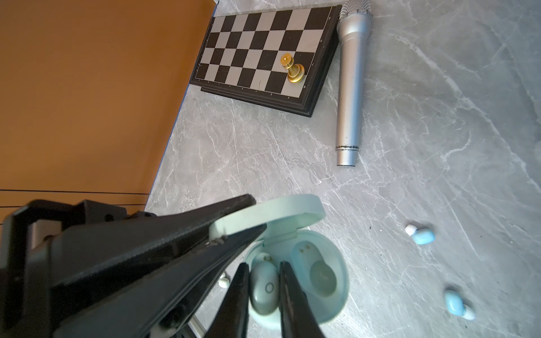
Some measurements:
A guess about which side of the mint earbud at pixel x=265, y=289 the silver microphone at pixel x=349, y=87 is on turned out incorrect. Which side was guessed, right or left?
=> left
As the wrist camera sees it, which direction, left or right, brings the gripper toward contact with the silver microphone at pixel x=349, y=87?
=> right
